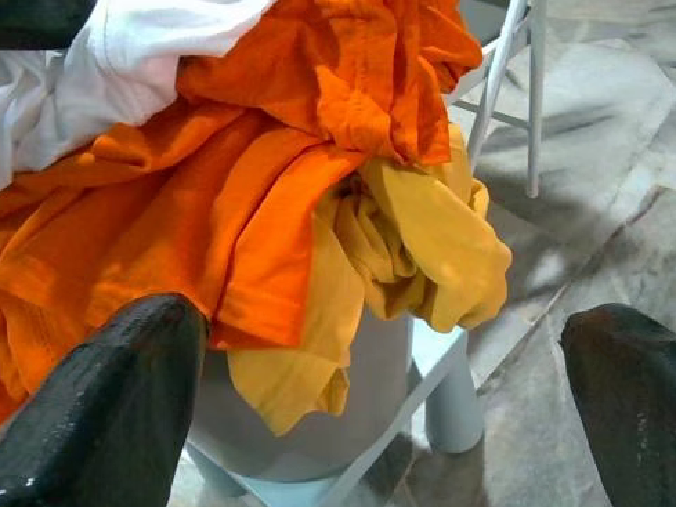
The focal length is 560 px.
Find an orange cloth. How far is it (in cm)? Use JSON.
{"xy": [192, 203], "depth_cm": 26.5}
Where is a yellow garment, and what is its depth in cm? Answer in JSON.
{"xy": [404, 236], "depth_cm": 27.7}
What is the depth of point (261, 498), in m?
0.546
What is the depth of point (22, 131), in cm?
25.8
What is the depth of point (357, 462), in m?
0.556
